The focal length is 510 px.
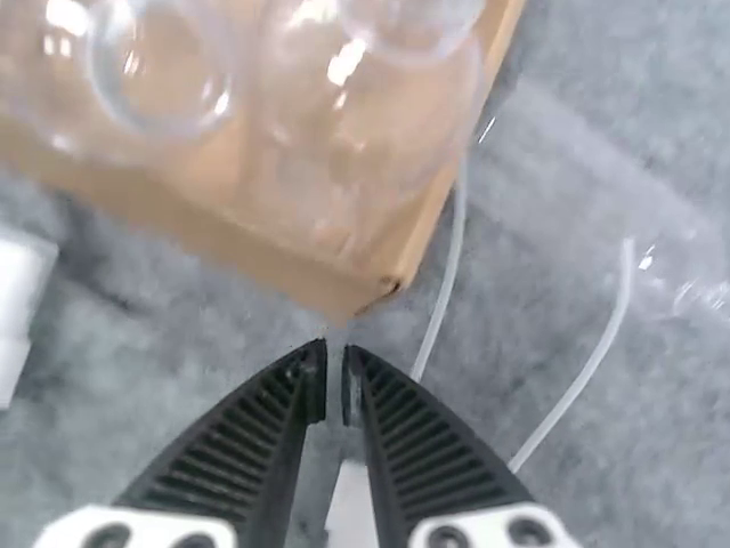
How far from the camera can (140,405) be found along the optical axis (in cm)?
14.0

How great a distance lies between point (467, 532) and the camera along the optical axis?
7.5cm

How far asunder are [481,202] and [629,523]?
11.6 centimetres

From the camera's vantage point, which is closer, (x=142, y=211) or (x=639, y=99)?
(x=142, y=211)

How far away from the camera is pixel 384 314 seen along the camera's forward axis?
16.4 centimetres

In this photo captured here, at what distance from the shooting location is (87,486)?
132 mm

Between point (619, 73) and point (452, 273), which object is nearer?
point (452, 273)

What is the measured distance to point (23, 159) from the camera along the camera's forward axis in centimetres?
14.6

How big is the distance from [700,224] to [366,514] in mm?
171

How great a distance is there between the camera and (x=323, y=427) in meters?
0.150

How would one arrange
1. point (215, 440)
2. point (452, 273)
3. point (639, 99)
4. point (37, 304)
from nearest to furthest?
point (215, 440) → point (37, 304) → point (452, 273) → point (639, 99)

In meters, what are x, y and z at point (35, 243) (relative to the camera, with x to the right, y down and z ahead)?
(-0.092, -0.008, 0.140)

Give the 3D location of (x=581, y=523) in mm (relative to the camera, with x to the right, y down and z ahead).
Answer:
(65, 78, 163)

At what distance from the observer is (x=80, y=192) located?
147 mm

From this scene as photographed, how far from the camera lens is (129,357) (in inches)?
5.59

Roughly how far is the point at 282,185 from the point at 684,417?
0.542 ft

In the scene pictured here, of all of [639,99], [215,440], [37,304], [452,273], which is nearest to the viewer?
[215,440]

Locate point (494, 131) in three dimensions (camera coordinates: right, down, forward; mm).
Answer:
(45, -54, 195)

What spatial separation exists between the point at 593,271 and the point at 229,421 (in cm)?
14.2

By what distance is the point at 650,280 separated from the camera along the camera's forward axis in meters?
0.193

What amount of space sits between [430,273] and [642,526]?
10.7 centimetres

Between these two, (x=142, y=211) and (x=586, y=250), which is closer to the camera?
(x=142, y=211)

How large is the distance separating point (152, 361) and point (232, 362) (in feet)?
0.070
